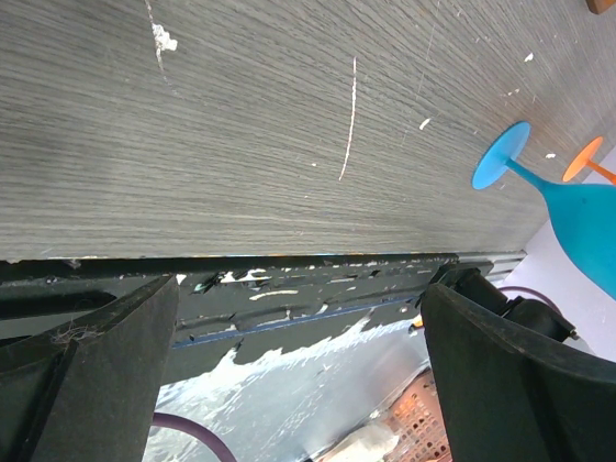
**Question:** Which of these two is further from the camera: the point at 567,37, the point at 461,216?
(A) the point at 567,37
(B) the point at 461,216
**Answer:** B

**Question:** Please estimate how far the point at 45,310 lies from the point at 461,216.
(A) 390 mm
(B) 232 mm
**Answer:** A

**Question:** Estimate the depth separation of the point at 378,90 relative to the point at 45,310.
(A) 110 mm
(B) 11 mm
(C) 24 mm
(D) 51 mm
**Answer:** D

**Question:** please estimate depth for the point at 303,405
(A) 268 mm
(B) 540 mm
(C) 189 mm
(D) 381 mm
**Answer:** B

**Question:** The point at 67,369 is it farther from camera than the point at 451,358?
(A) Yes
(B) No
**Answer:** B

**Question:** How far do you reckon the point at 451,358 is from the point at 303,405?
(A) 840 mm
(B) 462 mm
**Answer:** B

